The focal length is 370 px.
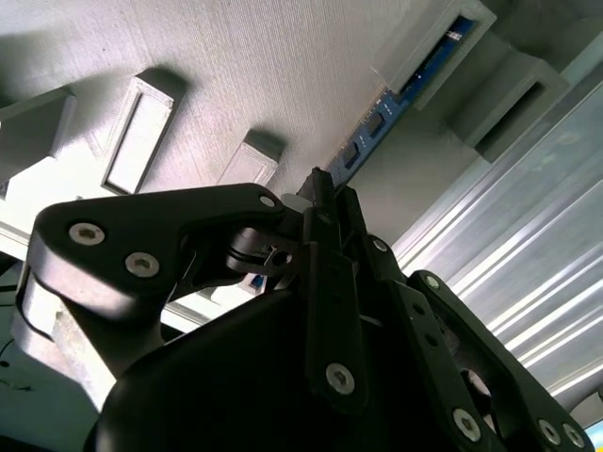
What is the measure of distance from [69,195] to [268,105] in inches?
4.51

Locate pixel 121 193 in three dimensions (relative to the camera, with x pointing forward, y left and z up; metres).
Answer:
(0.168, 0.081, 0.013)

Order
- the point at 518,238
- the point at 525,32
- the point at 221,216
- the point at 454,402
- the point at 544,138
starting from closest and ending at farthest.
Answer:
the point at 454,402
the point at 221,216
the point at 525,32
the point at 544,138
the point at 518,238

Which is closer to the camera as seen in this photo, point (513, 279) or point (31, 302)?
point (31, 302)

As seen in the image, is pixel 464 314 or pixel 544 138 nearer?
pixel 464 314

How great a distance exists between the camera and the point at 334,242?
0.362 ft

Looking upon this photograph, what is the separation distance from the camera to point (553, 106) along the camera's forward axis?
156 mm

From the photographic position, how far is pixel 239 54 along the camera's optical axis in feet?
0.471

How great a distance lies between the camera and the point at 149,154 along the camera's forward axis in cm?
15.8

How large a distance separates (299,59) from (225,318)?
10.8cm

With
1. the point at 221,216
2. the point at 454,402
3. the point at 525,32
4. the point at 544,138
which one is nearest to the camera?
the point at 454,402

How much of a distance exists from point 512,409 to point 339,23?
0.133 metres

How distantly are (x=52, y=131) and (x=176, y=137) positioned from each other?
5.2cm

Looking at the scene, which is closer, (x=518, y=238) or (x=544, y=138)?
(x=544, y=138)

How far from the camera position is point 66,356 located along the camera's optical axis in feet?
0.240

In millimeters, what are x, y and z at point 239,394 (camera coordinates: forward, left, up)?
(63, 10, -29)

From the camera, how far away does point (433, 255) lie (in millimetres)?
199

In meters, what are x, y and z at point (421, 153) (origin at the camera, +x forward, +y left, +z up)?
(0.164, -0.053, 0.030)

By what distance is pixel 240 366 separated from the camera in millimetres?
67

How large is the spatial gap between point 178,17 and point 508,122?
0.127 meters

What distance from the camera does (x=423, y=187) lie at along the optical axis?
173 millimetres

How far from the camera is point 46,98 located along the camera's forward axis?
0.473 feet

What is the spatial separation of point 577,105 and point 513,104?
0.051 meters
